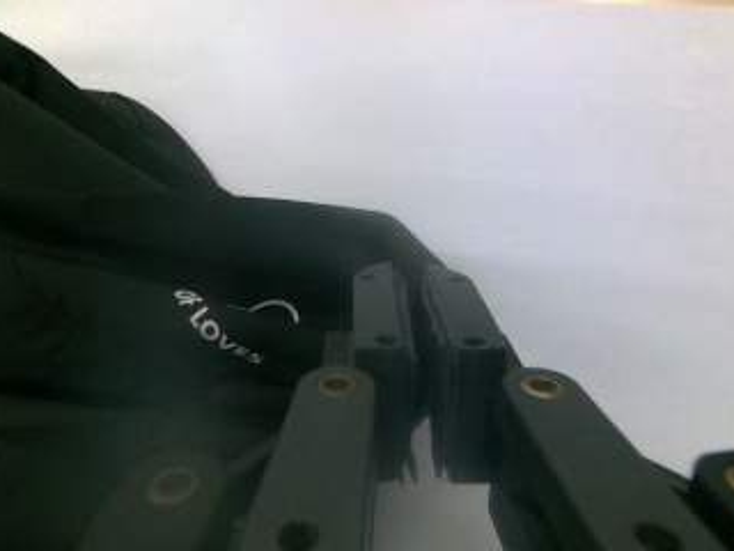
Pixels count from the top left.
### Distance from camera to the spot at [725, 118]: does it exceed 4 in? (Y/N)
Y

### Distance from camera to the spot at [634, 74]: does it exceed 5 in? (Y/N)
Y

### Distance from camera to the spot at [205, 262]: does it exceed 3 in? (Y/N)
Y

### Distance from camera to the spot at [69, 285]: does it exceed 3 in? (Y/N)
Y

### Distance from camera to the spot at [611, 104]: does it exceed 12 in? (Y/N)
N

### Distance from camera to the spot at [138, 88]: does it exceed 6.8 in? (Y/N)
Y

